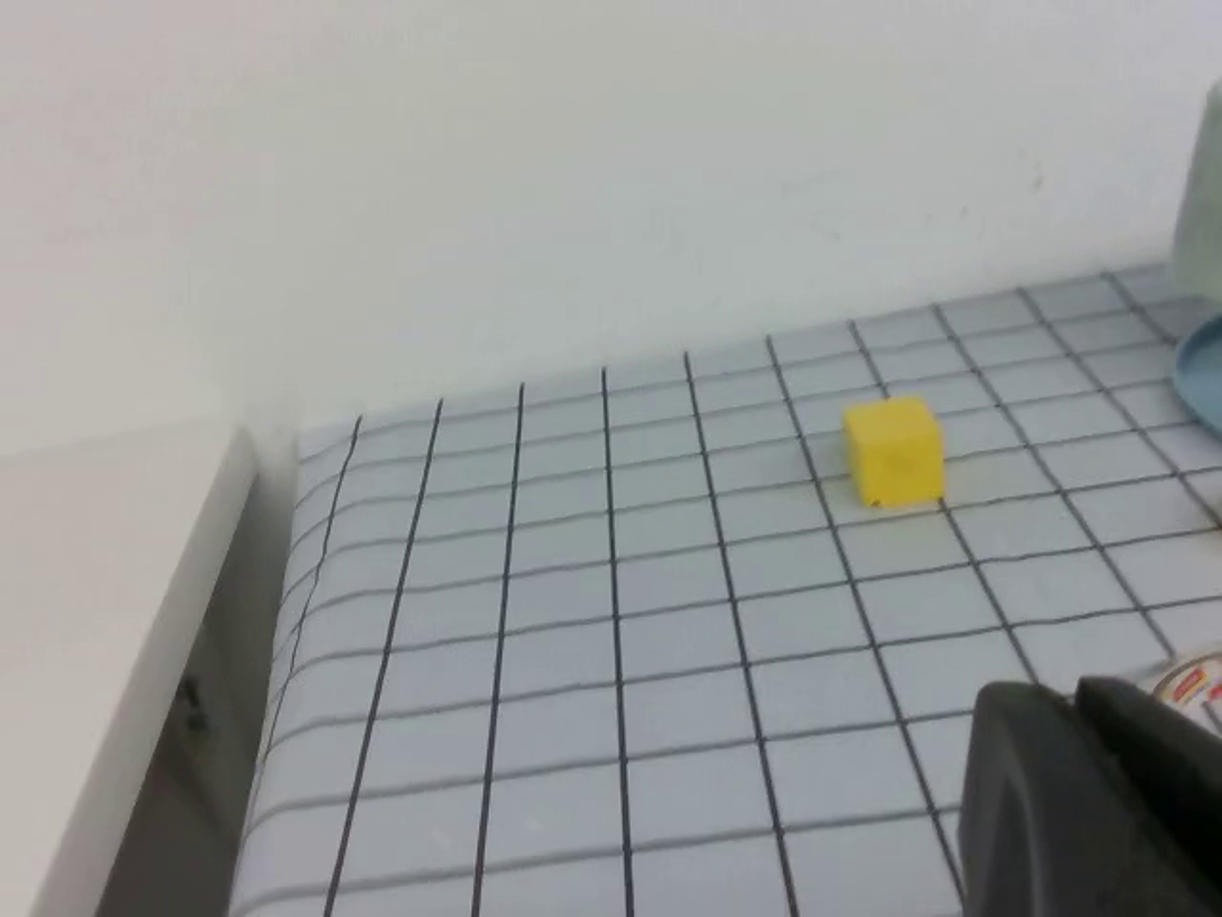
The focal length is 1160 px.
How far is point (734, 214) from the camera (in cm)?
65.3
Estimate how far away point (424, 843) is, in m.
0.386
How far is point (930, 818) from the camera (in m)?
0.363
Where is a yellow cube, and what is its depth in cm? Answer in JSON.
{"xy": [894, 449], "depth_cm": 49.8}
